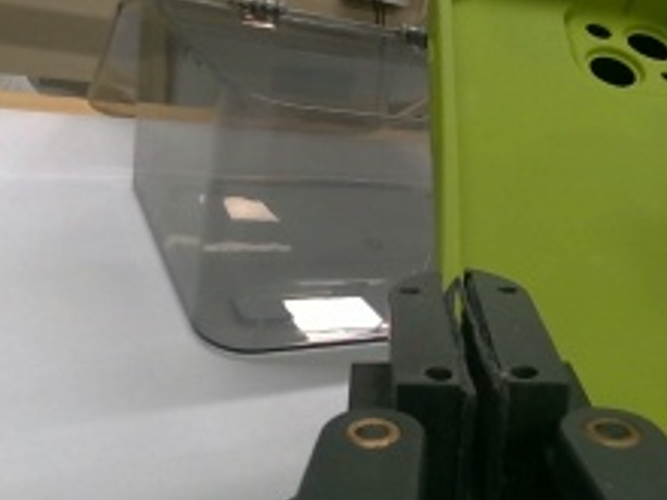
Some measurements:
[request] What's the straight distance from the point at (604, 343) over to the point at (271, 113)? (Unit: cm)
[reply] 13.1 cm
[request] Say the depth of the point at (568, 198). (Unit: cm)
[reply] 13.9 cm
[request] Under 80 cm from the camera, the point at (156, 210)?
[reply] Yes
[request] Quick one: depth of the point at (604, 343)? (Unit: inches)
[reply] 4.5 in
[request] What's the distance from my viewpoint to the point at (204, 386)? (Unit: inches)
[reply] 9.1 in
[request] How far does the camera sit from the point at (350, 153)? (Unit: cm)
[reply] 22.4 cm
